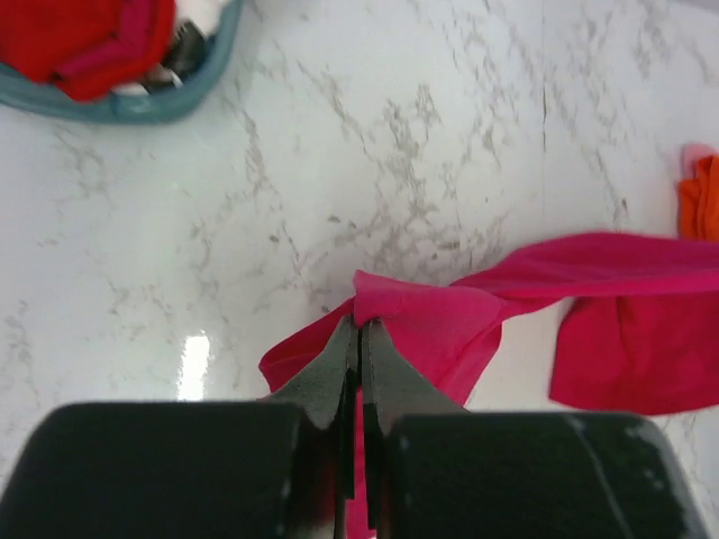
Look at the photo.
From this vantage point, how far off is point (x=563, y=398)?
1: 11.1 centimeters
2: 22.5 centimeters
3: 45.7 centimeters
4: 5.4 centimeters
3
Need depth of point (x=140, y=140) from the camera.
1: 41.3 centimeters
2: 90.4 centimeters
1
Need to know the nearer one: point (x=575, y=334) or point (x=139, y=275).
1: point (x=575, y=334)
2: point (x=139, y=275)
2
